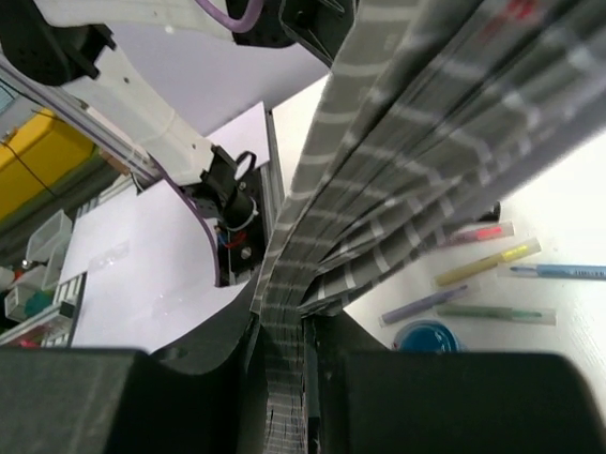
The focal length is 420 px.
- What's the distance to the spot at pixel [449, 57] from the camera position?
A) 0.097 meters B) 0.038 meters C) 0.061 meters
- C
- Compare the depth of the spot at pixel [303, 246] and the spot at pixel [163, 74]; which is closer to the camera?
A) the spot at pixel [303, 246] B) the spot at pixel [163, 74]
- A
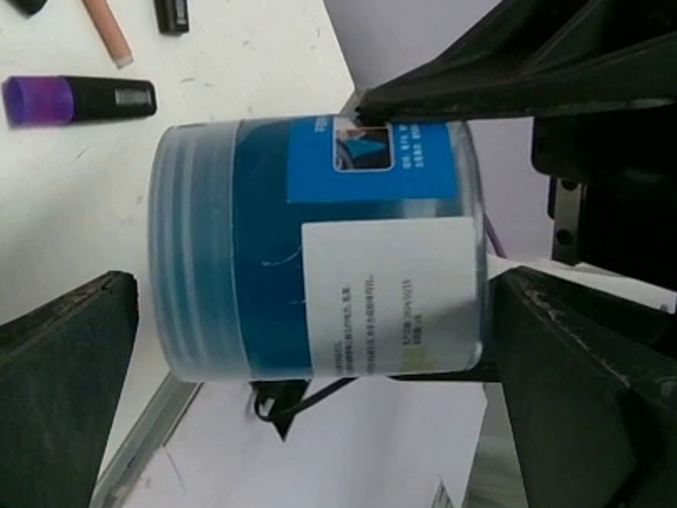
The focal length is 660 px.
- What's the distance to the spot at pixel [435, 94] from the camera position?
A) 0.067 meters B) 0.142 meters
- B
- Compare the depth of the spot at pixel [388, 321] and the spot at pixel [661, 457]; which is closer to the camera?
A) the spot at pixel [661, 457] B) the spot at pixel [388, 321]
- A
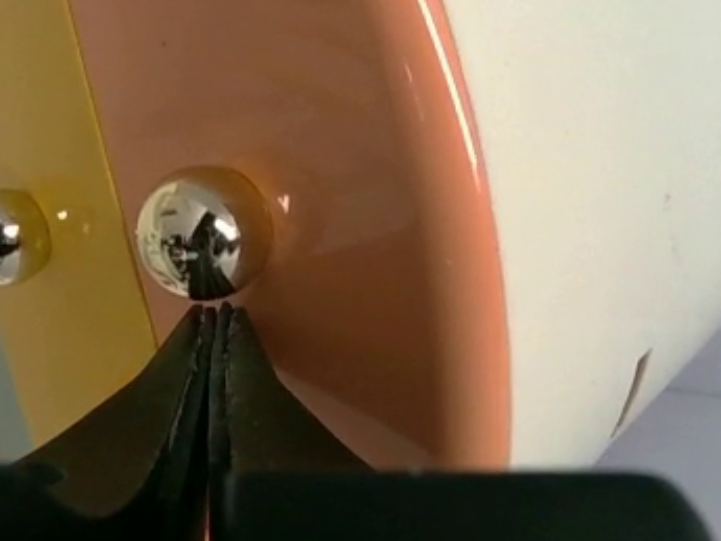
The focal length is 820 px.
- What's the distance to the spot at pixel [383, 214] from the camera position?
A) 0.084 meters B) 0.121 meters
- B
- Compare the depth of the spot at pixel [546, 456] and the spot at pixel [312, 118]; which is closer to the camera?
A) the spot at pixel [546, 456] B) the spot at pixel [312, 118]
- B
